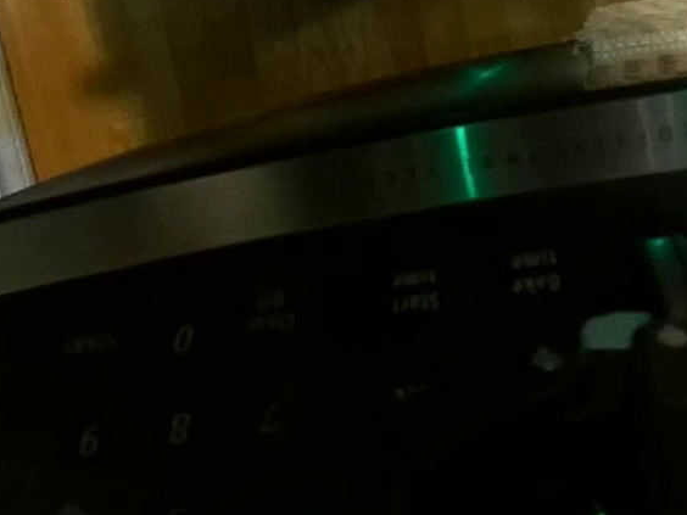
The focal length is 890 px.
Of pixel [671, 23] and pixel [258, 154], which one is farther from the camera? Comparing pixel [671, 23] and pixel [258, 154], the more distant object is pixel [671, 23].
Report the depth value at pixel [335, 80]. Looking through the camera, pixel [335, 80] is about 43in away.
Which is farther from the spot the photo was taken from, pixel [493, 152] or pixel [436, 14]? Of the pair pixel [493, 152] and pixel [436, 14], the one farther out is pixel [436, 14].
